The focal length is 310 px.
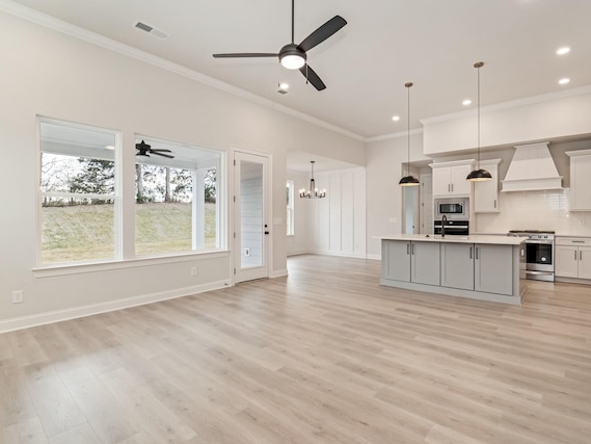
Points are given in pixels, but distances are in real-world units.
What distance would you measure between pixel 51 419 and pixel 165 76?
4.53 meters

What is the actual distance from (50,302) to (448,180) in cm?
786

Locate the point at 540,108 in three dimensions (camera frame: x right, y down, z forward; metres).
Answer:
(4.82, -2.23, 6.16)

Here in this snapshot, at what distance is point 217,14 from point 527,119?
618 centimetres

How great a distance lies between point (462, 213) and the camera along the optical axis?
7.36 m

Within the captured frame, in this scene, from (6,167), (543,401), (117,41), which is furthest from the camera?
(117,41)

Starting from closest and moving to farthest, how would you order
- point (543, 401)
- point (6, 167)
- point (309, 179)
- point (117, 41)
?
point (543, 401)
point (6, 167)
point (117, 41)
point (309, 179)

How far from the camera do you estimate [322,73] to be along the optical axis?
5.24 metres

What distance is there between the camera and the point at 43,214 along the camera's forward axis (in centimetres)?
384

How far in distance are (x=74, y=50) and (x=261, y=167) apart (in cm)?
335

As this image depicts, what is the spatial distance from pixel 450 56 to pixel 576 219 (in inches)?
177

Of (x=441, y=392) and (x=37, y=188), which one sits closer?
(x=441, y=392)

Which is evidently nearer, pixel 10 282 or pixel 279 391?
pixel 279 391

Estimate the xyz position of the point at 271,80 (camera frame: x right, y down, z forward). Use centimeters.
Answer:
(-42, -246, 546)

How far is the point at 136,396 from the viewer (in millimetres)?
2217

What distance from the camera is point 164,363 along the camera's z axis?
274 cm

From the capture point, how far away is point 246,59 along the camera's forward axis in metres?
4.71

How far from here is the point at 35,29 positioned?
368 cm

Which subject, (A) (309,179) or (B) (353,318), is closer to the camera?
(B) (353,318)

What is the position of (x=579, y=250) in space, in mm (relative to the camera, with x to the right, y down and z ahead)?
(5311, 526, 5871)

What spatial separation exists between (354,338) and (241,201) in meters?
3.56

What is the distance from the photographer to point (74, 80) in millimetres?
3945

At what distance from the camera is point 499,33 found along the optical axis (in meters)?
4.04
